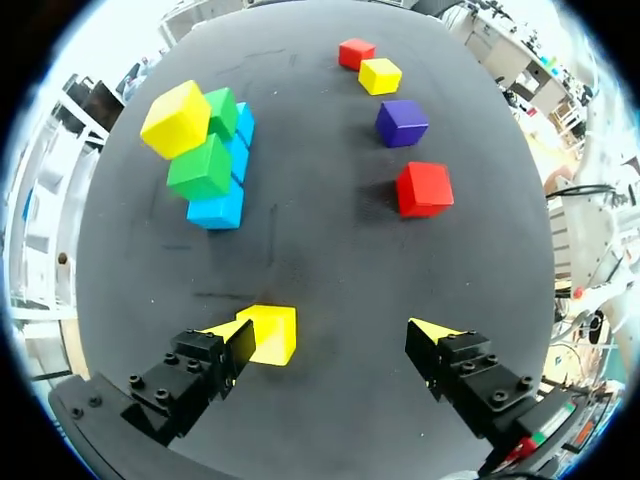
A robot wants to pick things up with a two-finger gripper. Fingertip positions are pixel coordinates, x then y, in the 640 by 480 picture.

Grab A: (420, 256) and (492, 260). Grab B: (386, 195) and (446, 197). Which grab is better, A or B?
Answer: B

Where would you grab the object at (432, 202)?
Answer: [[372, 200], [457, 204]]

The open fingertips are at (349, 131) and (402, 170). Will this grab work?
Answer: No

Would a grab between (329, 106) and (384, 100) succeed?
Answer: No

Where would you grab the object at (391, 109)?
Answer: [[370, 131], [425, 134]]

